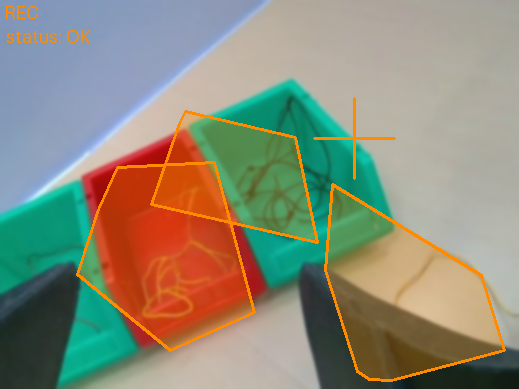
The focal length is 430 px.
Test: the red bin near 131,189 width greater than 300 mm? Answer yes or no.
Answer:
No
